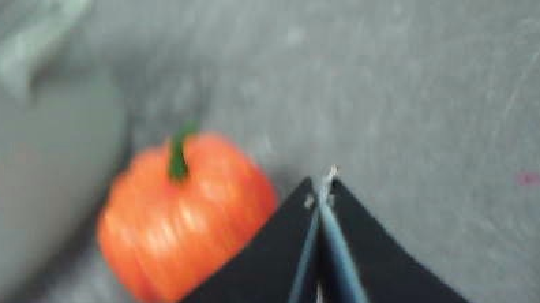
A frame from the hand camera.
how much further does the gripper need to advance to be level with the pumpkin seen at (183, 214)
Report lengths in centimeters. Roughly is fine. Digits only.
12
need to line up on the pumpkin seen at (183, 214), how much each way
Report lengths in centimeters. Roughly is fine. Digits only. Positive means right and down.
(-6, +9)
